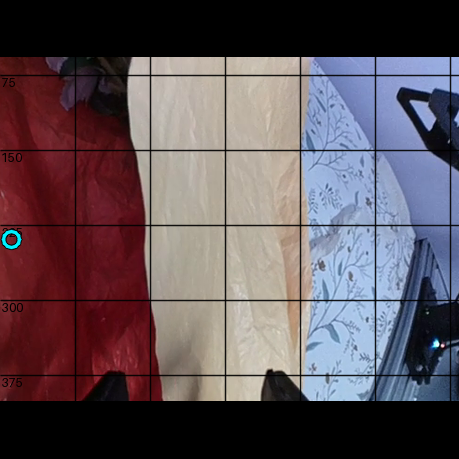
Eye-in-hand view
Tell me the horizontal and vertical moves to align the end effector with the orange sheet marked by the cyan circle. Left: 2.9 inches / up: 1.3 inches
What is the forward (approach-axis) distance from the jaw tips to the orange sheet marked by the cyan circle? 1.4 inches
